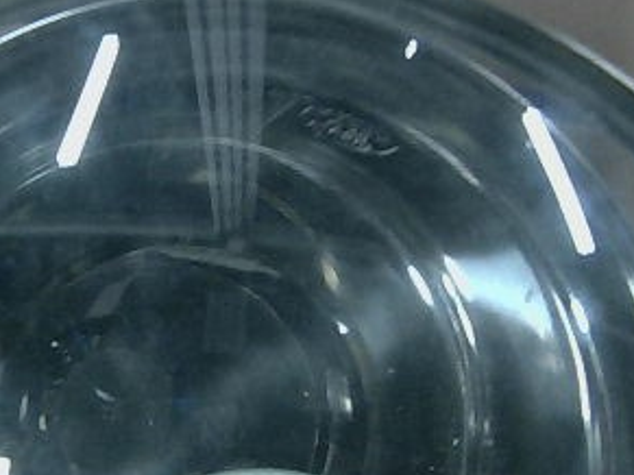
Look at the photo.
Pixel 96,423 or pixel 62,31, farther from camera? Answer: Pixel 96,423
What's the depth to pixel 107,245? Answer: 236 mm
distance from camera to pixel 90,184? Answer: 227 mm
Less than 100 mm between the lens and pixel 75,125? True or false? Answer: False
What's the camera's distance to pixel 57,22? Answer: 204 mm
